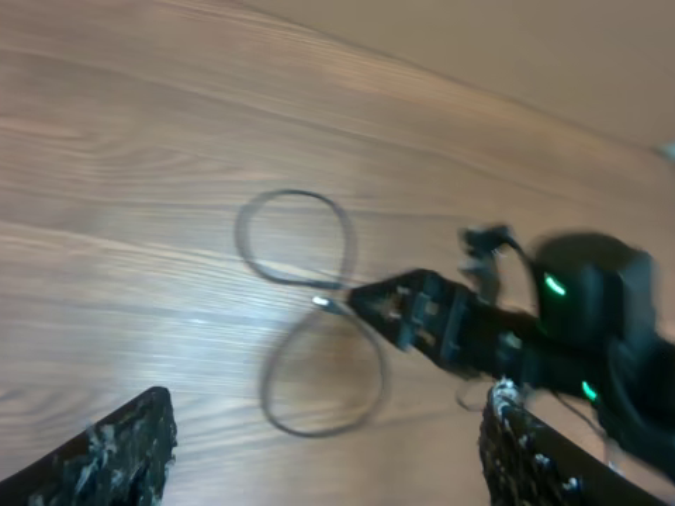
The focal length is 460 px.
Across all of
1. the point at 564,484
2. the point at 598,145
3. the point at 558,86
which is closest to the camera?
the point at 564,484

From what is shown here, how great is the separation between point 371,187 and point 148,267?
0.323 meters

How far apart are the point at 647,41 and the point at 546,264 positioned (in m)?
0.628

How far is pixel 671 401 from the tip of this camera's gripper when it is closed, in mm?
269

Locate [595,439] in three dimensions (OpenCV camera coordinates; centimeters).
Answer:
(40.0, 28.9, 70.5)

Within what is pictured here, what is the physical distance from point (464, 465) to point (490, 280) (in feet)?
1.087

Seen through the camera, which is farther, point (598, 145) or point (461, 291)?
point (598, 145)

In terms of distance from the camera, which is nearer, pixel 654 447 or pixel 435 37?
pixel 654 447

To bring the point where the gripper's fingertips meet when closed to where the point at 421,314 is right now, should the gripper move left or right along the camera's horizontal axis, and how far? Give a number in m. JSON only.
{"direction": "right", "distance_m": 0.066}

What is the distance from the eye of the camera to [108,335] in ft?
1.556

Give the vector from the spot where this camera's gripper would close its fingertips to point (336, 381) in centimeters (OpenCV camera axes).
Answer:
(0.0, 12.4, 46.7)

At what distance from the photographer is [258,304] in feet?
1.800

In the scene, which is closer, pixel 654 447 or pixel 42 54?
pixel 654 447

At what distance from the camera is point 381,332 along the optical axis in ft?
1.210

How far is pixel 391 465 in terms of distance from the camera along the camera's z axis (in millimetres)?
561

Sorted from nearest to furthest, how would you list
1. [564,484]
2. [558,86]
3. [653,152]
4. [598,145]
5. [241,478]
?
[564,484] < [241,478] < [558,86] < [598,145] < [653,152]

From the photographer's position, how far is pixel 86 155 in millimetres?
514

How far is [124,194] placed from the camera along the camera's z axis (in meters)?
0.519

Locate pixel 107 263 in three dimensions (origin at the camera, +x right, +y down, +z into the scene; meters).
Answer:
(-0.250, 0.011, 0.493)

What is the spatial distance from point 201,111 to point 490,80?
504 millimetres

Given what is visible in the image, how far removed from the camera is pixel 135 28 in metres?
0.580

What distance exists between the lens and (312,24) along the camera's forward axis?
2.261ft

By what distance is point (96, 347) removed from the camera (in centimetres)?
46.7

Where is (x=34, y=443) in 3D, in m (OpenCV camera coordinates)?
(-0.286, 0.180, 0.425)

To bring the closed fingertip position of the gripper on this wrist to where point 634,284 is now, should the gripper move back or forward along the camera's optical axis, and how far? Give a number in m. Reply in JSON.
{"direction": "forward", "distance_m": 0.177}

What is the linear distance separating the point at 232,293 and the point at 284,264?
0.075 m

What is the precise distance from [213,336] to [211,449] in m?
0.119
